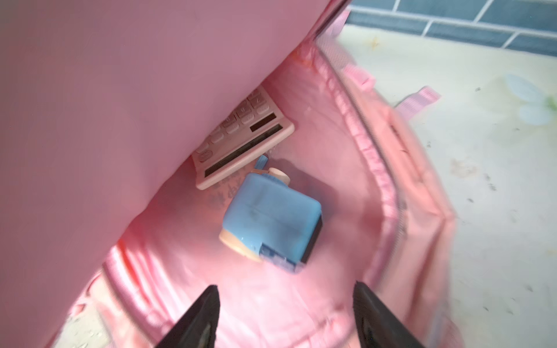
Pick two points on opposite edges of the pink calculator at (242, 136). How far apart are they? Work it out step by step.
Physical span ≈ 11.6 cm
Edge pixels: (196, 176), (278, 107)
Span in the image = √((278 - 196)² + (176 - 107)²) = 107 px
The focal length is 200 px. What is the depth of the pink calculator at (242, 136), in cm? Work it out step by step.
Distance from the camera = focal length × physical span / span in the image = 200 × 11.6 / 107 = 21.7 cm
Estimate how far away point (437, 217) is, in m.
0.154
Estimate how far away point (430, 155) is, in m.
0.259
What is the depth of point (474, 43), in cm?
34.1
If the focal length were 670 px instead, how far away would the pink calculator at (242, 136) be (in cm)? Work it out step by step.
Distance from the camera = focal length × physical span / span in the image = 670 × 11.6 / 107 = 72.6 cm
